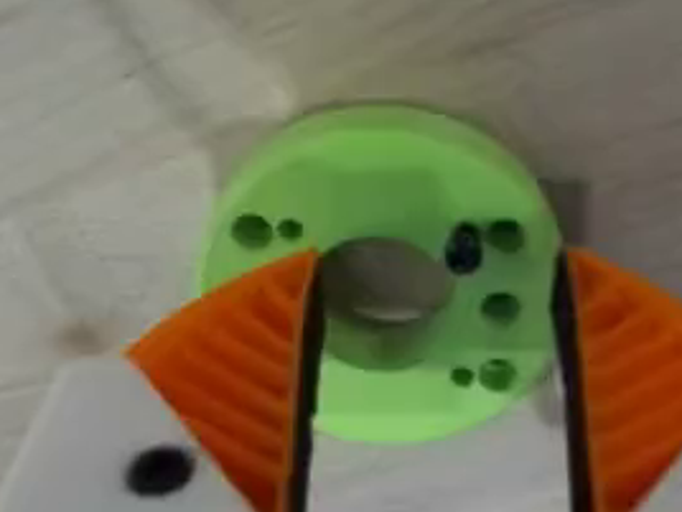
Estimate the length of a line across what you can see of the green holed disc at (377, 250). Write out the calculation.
True span ≈ 8.8 cm
Opposite edges: (278, 131), (508, 407)
Span in the image = √((508 - 278)² + (407 - 131)²) = 359 px
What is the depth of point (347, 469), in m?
0.27
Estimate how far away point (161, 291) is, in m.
0.25
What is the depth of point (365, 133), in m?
0.20
